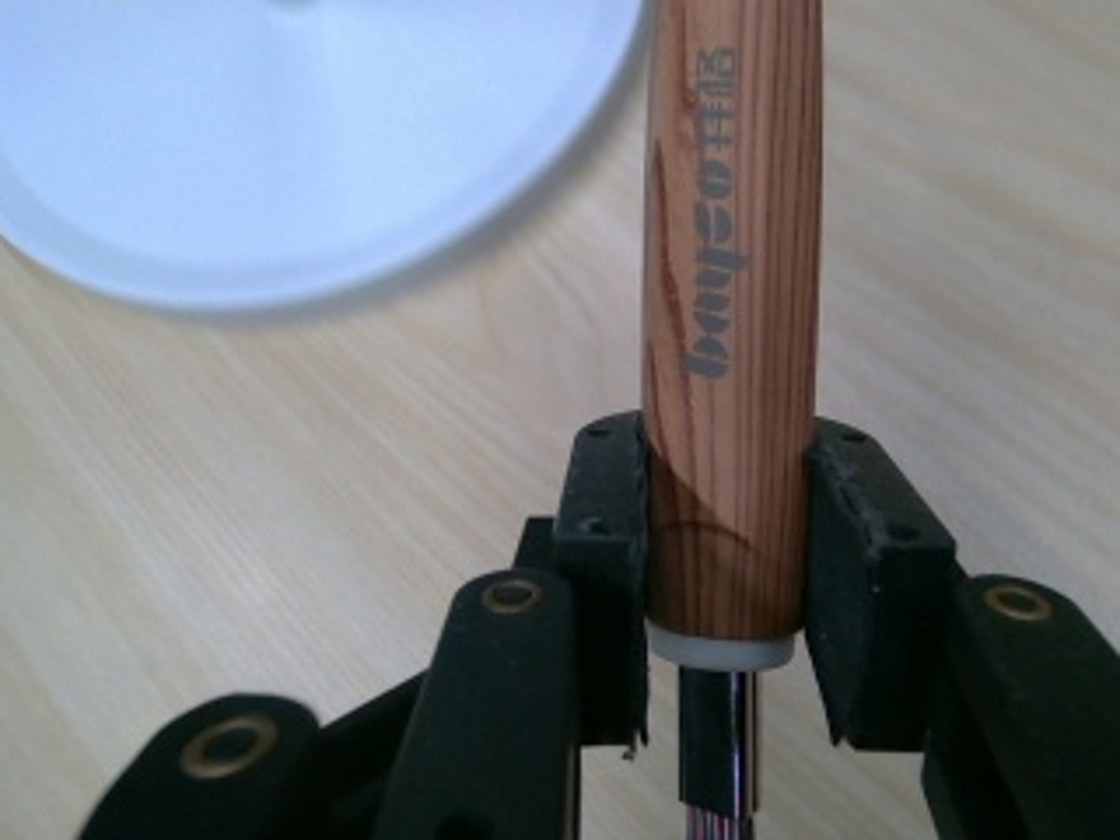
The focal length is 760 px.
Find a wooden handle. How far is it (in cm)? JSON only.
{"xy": [740, 54], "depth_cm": 8.5}
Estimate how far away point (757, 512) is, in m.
0.09
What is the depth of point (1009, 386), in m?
0.18
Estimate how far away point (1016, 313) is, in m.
0.18
